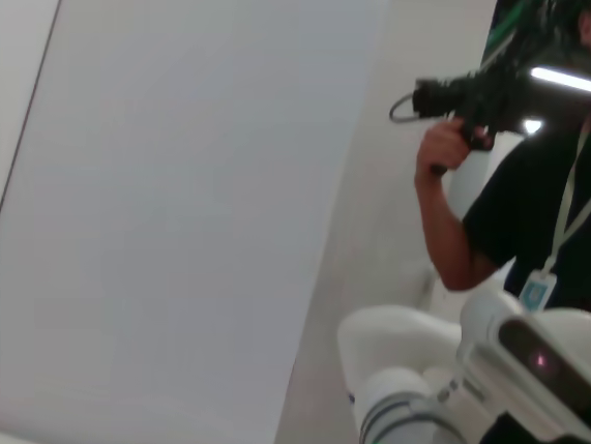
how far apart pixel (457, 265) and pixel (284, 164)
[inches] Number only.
16.1
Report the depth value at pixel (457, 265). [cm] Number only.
104.9
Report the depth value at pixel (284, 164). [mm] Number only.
792
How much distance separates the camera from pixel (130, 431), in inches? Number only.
29.7
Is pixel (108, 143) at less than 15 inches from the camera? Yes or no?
No.
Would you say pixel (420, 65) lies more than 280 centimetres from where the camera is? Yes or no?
No.
